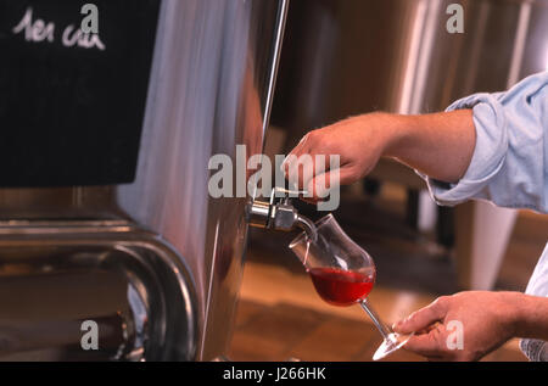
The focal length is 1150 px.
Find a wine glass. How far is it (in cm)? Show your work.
Pixel: (344, 275)
Opposite edges: (316, 223), (396, 350)
Size in pixels = sqrt((396 - 316)^2 + (350 - 223)^2) = 150 px
True size: about 15.7 cm
Distance from the camera = focal length * true size / size in pixels = 1150 * 15.7 / 150 = 120.4 cm
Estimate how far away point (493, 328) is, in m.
1.201
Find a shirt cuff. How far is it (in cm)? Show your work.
Pixel: (481, 151)
Opposite edges: (456, 203), (497, 94)
Size in pixels = sqrt((497 - 456)^2 + (203 - 94)^2) = 116 px
True size: about 14.1 cm
Distance from the camera = focal length * true size / size in pixels = 1150 * 14.1 / 116 = 139.8 cm
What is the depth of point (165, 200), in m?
0.935
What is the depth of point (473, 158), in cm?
137.9
